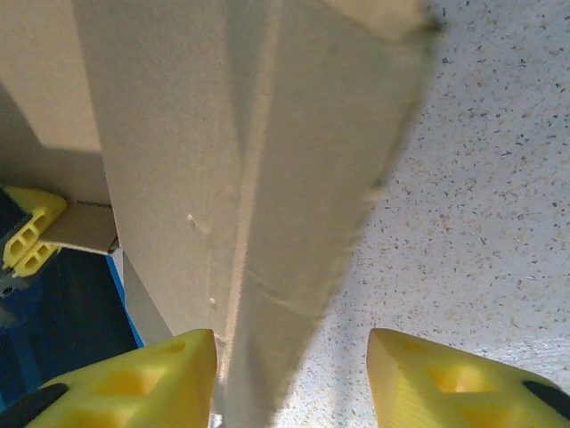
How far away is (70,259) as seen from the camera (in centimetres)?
74.8

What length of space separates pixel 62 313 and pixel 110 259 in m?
0.137

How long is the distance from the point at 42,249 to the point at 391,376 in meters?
0.288

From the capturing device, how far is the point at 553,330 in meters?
0.203

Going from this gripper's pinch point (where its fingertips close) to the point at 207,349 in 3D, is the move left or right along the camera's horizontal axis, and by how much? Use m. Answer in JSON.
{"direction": "left", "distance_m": 0.021}

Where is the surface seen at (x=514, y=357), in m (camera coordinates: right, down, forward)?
(0.146, 0.089, 0.221)

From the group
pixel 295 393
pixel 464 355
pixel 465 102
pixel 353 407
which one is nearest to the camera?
pixel 464 355

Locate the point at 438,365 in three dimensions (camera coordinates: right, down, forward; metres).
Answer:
(0.031, 0.030, 0.071)

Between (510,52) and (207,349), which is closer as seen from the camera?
(207,349)

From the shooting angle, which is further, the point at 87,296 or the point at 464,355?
the point at 87,296

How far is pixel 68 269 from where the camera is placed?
737 millimetres

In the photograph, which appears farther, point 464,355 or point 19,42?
point 19,42

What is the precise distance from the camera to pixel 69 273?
28.96 inches

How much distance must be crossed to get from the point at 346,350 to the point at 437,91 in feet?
0.756

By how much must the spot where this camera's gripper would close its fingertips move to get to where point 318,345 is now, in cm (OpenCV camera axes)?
(3.0, 9.2, 25.3)

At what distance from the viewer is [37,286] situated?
27.31 inches

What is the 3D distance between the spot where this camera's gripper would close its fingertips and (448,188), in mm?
181

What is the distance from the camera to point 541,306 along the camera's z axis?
0.205 metres

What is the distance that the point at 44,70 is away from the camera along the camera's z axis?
210 millimetres

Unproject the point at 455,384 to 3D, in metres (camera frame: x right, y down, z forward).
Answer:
(0.035, 0.035, 0.072)

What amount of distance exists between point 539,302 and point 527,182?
7.2cm

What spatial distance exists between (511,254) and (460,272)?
0.034 metres

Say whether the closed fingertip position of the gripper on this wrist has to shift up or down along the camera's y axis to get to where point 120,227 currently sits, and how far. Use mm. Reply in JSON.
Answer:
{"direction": "up", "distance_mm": 28}

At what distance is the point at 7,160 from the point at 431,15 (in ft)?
1.066

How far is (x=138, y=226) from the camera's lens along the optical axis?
207 mm

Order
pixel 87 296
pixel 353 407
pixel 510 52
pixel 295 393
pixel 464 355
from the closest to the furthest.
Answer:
pixel 464 355 → pixel 510 52 → pixel 353 407 → pixel 295 393 → pixel 87 296

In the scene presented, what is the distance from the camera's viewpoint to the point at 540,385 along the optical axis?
0.062 m
